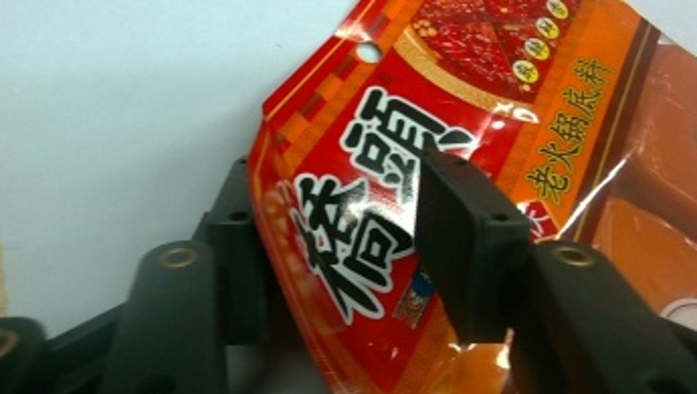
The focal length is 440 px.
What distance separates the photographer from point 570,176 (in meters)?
0.127

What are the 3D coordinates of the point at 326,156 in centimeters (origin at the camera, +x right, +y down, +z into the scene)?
(-0.6, -1.0, 11.4)

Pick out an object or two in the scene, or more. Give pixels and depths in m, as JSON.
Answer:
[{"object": "header", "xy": [370, 197], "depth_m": 0.112}]

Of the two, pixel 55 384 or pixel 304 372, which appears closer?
pixel 55 384

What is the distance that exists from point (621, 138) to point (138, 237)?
0.449ft

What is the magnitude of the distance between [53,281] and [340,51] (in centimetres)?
9.5

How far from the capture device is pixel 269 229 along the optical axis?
3.25 inches

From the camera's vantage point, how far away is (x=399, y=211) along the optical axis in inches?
4.44

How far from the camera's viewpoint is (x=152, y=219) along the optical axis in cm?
9.9

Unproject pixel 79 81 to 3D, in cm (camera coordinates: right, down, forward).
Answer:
(-6.7, -2.9, 10.5)

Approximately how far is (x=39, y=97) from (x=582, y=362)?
4.77 inches

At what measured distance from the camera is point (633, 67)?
0.149 m

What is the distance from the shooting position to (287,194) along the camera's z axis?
0.334 feet

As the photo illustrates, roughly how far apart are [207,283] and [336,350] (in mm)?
42

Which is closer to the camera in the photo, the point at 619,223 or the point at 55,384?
the point at 55,384

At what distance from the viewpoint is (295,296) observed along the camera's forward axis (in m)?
0.082

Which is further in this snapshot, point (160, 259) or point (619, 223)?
point (619, 223)

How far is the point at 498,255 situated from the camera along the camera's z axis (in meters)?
0.077
